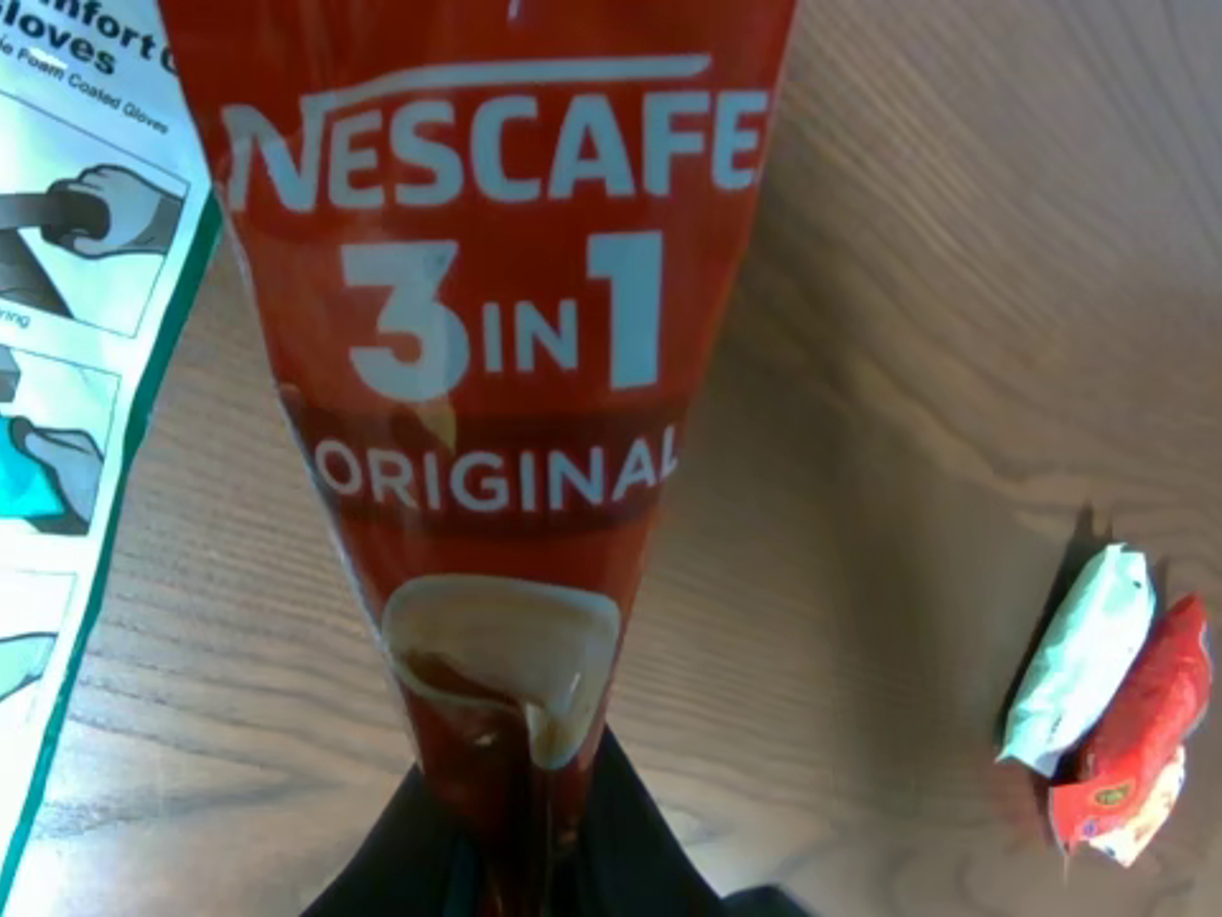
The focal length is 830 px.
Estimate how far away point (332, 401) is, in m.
0.06
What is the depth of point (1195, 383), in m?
0.49
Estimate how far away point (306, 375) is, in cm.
6.4
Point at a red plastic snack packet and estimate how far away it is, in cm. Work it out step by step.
Pixel: (1157, 709)
Edge pixels: (1064, 846), (1205, 634)
Size in pixels = √((1205 - 1064)² + (846 - 634)²) = 255 px
Real size ≈ 15.3 cm
Depth = focal length × real size / size in pixels = 830 × 15.3 / 255 = 49.8 cm
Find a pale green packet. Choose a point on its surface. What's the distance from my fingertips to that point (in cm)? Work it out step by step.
Where the fingertips would meet: at (502, 753), depth ≈ 9.5 cm
Pale green packet: at (1095, 635), depth ≈ 44.9 cm
Forward = object depth - fingertip depth = 44.9 - 9.5 = 35.4 cm
Right of the fingertips ≈ 32.2 cm
Down from the fingertips ≈ 6.2 cm
Distance = √(forward² + right² + down²) = √(35.4² + 32.2² + 6.2²) = 48.3 cm
